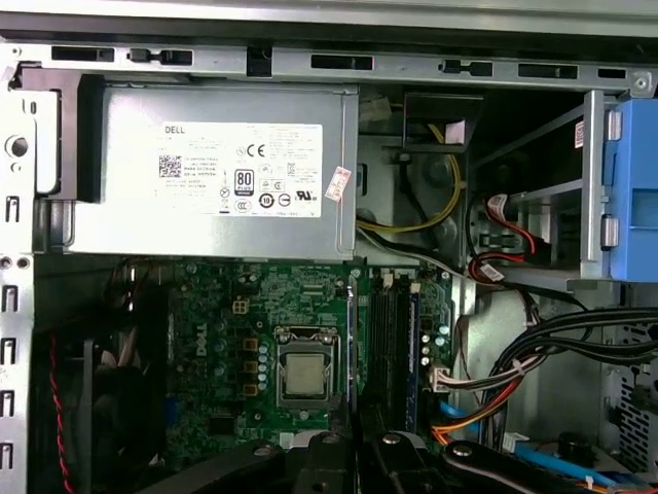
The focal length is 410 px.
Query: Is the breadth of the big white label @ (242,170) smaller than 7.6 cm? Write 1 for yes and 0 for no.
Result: 1
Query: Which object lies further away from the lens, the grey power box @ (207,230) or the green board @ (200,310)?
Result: green board
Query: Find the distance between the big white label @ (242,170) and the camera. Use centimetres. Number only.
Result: 18.6
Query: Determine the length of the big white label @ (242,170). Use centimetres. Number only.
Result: 7.4
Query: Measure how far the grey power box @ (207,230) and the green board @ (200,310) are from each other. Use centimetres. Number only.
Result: 16.0
